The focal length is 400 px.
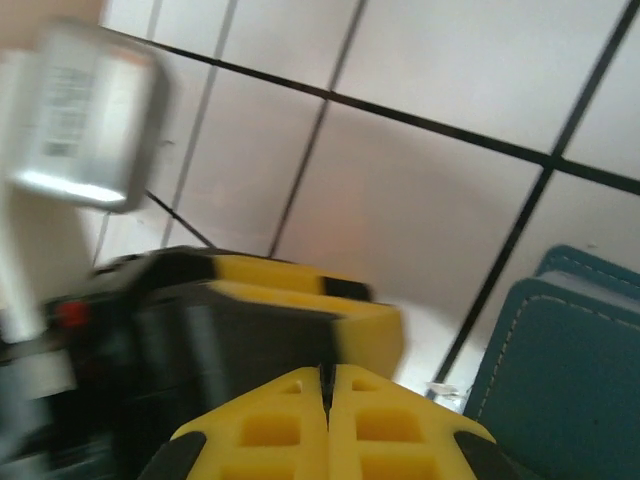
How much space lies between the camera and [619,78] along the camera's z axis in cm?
11.1

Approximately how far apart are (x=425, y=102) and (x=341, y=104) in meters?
0.041

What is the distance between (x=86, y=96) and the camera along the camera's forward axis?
85mm

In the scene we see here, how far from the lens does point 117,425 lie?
87mm

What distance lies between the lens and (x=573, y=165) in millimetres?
117

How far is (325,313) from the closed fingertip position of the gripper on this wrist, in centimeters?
1.8

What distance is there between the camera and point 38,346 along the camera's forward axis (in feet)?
0.270

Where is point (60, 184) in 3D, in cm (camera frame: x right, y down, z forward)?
(-5.7, -1.3, 8.6)

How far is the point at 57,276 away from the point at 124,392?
0.036 m

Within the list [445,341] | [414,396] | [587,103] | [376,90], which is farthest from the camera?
[376,90]

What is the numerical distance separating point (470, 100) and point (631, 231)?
0.065 meters

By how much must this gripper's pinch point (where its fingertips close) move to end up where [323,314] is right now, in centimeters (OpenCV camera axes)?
(-0.1, -1.7, 0.6)

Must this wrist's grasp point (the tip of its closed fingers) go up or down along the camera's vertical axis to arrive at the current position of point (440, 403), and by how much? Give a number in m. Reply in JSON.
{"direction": "down", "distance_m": 0.023}

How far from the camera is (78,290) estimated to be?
0.103 m

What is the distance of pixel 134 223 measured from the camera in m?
0.302

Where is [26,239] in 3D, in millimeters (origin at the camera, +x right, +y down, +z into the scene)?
(-69, -1, 93)

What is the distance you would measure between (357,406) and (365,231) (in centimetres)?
10.1

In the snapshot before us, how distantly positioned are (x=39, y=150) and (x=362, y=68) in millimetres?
128

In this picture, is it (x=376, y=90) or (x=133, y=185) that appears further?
(x=376, y=90)

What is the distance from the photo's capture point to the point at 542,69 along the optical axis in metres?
0.124

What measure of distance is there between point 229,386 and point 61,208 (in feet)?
0.216

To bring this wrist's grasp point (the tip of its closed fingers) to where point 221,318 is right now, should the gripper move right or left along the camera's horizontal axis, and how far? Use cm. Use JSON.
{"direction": "left", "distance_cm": 2.5}

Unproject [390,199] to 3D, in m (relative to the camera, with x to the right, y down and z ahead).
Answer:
(0.028, -0.018, 0.157)

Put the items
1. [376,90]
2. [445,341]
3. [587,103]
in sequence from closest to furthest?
[587,103]
[445,341]
[376,90]

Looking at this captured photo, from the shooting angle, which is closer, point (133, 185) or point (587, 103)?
point (133, 185)

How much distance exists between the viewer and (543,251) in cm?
12.2

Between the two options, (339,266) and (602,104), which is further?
(339,266)
